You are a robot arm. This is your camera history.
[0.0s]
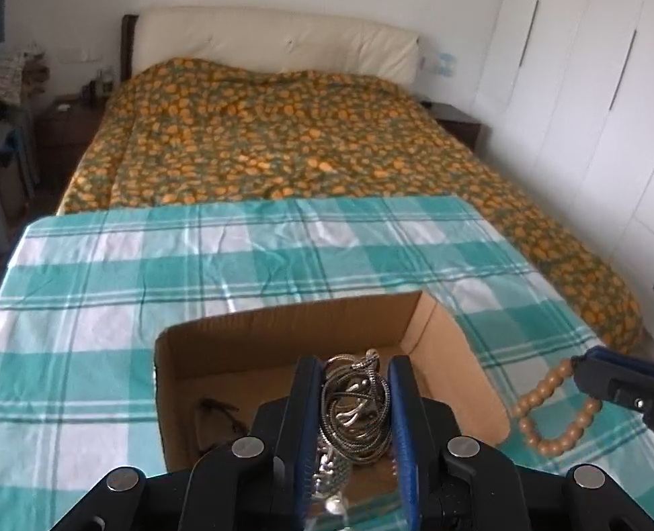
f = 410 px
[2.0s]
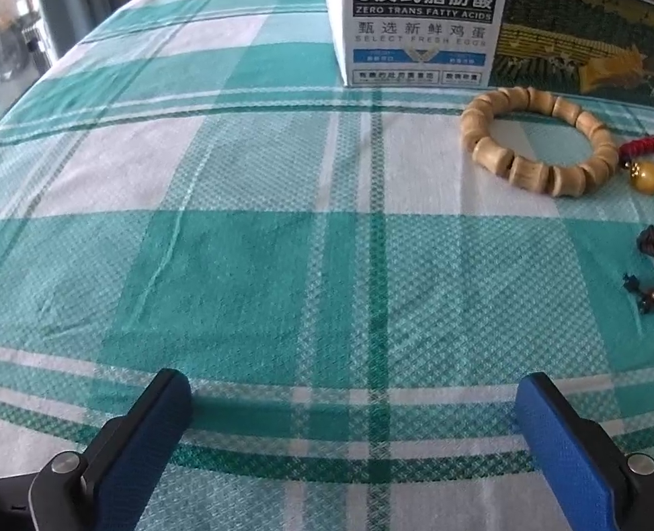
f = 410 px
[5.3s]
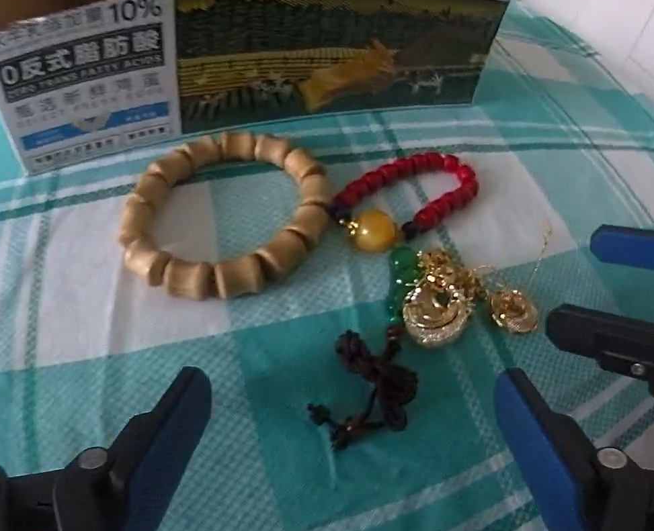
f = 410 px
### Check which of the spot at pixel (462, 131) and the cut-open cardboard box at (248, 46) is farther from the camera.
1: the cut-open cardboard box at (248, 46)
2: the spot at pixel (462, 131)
2: the spot at pixel (462, 131)

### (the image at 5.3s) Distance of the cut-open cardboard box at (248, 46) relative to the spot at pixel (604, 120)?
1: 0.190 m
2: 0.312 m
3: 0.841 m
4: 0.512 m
2: 0.312 m

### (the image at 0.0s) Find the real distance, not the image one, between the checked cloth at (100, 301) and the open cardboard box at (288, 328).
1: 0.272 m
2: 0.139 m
1: 0.272 m

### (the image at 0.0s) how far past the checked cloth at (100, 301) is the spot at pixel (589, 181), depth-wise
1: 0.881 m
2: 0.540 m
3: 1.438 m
3: 1.438 m

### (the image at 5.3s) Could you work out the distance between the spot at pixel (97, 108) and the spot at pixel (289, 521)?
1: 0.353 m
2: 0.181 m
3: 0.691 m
2: 0.181 m

